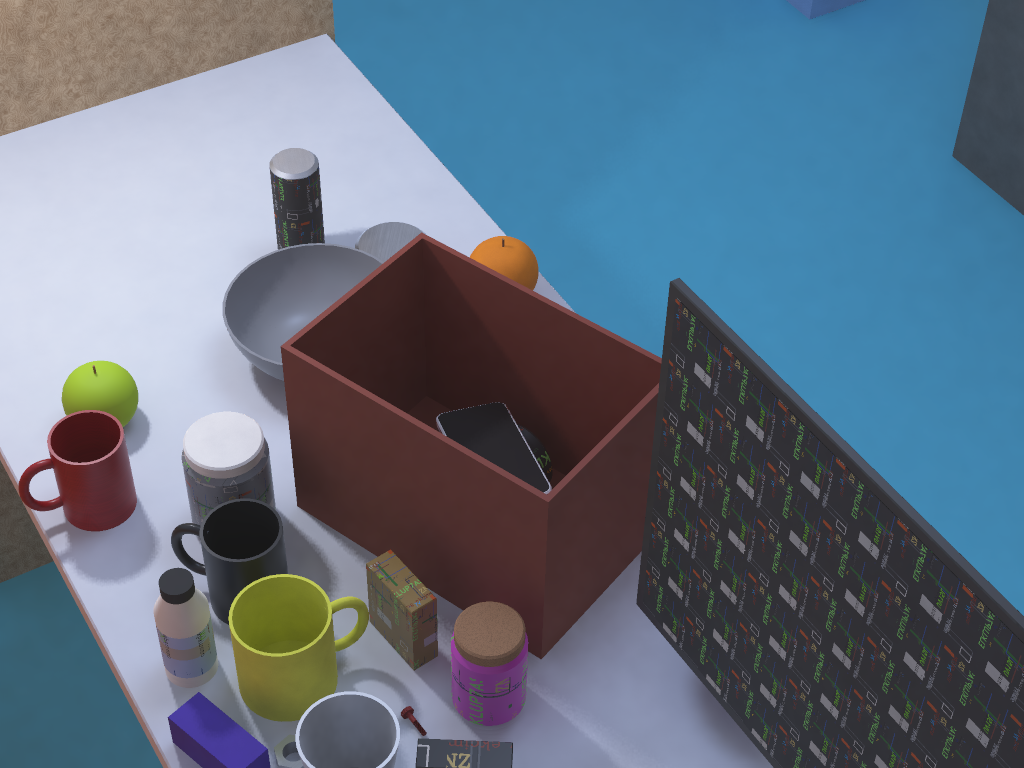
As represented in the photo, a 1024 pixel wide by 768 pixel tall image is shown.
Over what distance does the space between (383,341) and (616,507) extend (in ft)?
0.969

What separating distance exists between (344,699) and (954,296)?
6.305 ft

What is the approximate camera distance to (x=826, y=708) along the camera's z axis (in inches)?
51.44

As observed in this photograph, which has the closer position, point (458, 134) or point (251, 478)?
point (251, 478)

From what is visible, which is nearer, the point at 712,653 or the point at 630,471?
the point at 712,653

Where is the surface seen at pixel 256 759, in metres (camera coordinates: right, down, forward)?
(-0.217, 0.319, 1.543)

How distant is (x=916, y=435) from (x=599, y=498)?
144.8cm

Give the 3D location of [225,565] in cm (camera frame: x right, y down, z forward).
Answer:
(-25.6, 16.2, 162.3)

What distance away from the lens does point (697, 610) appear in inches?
56.33

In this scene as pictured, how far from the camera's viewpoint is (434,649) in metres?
1.656

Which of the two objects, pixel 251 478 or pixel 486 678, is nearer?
pixel 486 678

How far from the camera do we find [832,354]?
3060 mm

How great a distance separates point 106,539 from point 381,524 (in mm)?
275

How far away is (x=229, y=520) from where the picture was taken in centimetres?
168.0

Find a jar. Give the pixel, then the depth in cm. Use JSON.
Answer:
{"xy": [489, 663], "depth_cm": 154.7}

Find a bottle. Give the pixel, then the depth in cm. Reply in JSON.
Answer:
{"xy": [185, 630], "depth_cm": 158.0}

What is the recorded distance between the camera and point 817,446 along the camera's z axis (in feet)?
3.876

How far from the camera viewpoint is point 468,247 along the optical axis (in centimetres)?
206.7

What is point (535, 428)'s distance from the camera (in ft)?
5.931
